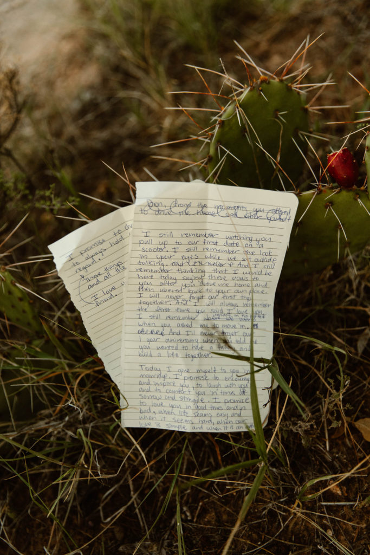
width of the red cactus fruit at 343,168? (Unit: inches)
Approx. 1.0 in
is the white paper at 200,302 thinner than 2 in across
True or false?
False
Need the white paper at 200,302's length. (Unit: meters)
Approx. 0.219 m
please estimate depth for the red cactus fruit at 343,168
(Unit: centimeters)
Approx. 41.9 cm
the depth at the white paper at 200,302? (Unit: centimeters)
Approx. 44.4 cm
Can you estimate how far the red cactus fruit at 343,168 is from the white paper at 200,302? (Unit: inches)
Approx. 6.6 in
